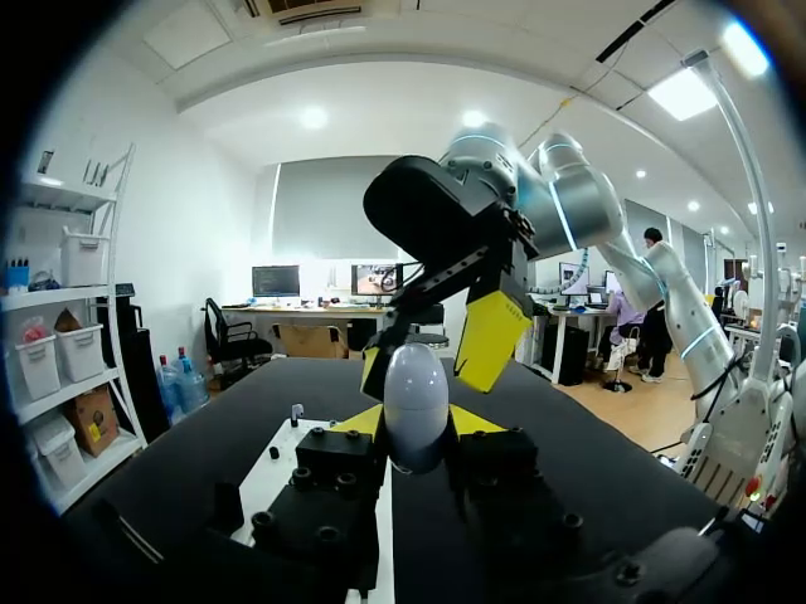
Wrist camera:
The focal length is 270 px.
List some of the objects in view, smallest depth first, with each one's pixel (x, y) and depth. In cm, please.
- brown chair: [299, 341], 151.7 cm
- black office chair: [239, 341], 193.2 cm
- black computer tower: [576, 342], 209.9 cm
- wooden desk: [378, 315], 213.8 cm
- computer monitor: [567, 271], 251.4 cm
- computer monitor: [367, 279], 255.5 cm
- computer monitor: [272, 281], 257.0 cm
- computer monitor: [611, 283], 289.8 cm

